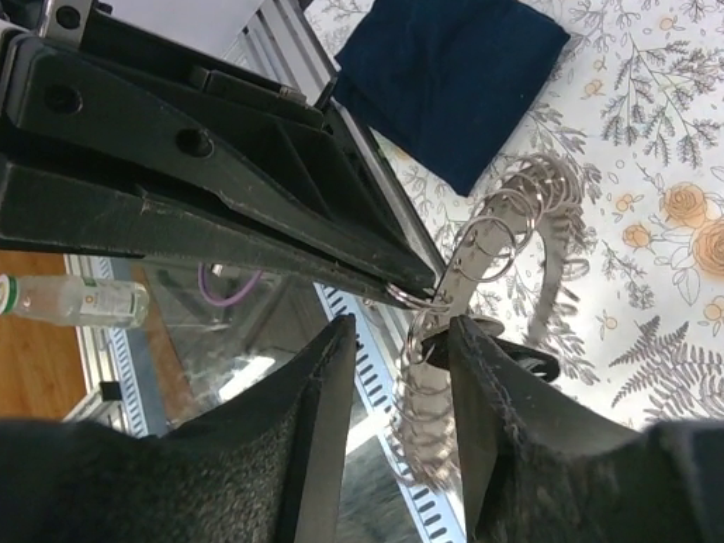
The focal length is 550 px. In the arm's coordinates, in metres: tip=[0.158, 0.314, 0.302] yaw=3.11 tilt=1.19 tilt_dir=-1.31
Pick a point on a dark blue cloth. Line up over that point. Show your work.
Dark blue cloth: at (446, 64)
Spot straight below the gripper: (650, 356)
Error right in the image ≈ -0.136 m
Error up in the image ≈ 0.254 m
Image right, in the arm's axes = (cos(yaw), sin(yaw)) = (cos(3.11), sin(3.11)) = (-1.000, 0.032)
Image up, in the arm's axes = (-sin(yaw), cos(yaw)) = (-0.032, -1.000)
Move = error right * image right + error up * image up = -0.136 * (-1.000, 0.032) + 0.254 * (-0.032, -1.000) = (0.128, -0.258) m
Target = tip + move = (0.158, 0.314) + (0.128, -0.258) = (0.286, 0.056) m
Distance to move = sqrt(0.128^2 + (-0.258)^2) = 0.288 m
Lined up before the move (within 0.02 m)? 0.288 >= 0.02, so no
